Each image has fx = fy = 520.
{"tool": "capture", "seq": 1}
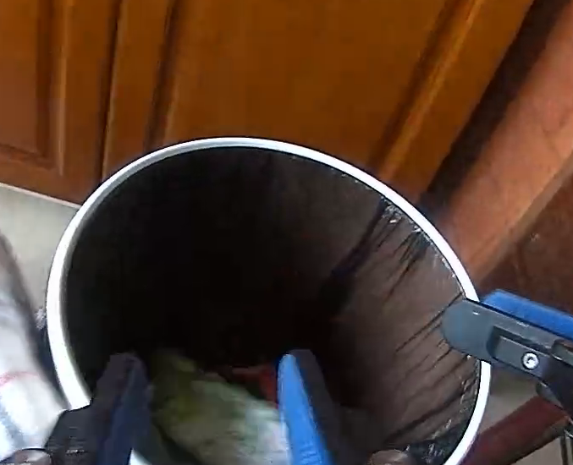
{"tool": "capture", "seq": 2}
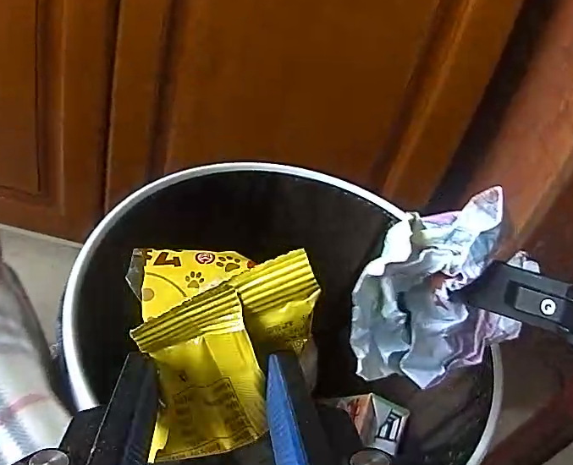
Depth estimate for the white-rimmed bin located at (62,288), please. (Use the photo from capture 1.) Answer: Approx. 18.7 cm.
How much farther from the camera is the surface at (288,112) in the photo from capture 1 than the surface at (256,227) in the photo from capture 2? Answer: 34.2 cm.
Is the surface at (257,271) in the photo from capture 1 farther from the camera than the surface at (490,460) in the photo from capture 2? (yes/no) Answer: No.
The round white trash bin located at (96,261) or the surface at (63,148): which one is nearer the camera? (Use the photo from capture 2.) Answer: The round white trash bin located at (96,261).
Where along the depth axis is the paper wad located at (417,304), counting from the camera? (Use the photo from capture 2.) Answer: Approx. 18.6 cm.
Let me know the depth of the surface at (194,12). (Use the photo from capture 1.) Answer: Approx. 55.8 cm.
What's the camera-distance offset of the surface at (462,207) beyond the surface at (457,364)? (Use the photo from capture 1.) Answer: Approx. 49.2 cm.
